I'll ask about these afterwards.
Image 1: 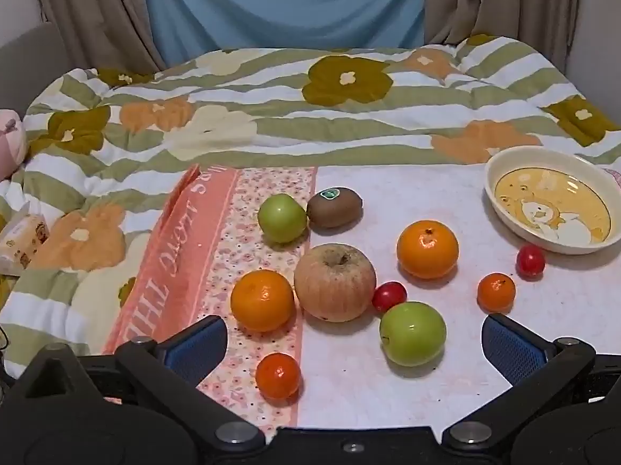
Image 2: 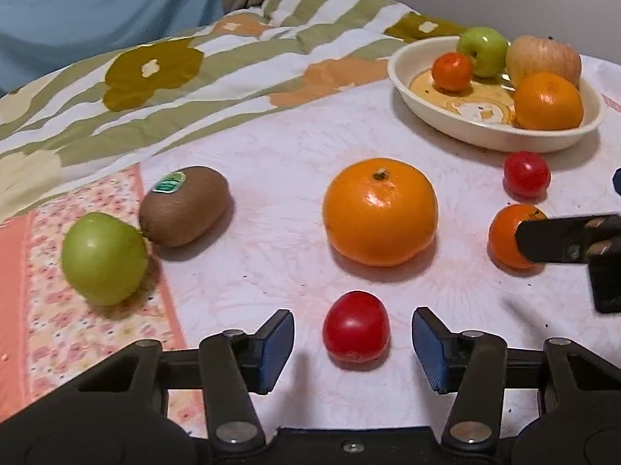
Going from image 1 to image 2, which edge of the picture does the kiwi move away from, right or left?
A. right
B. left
A
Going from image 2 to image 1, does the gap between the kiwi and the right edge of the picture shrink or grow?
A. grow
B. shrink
B
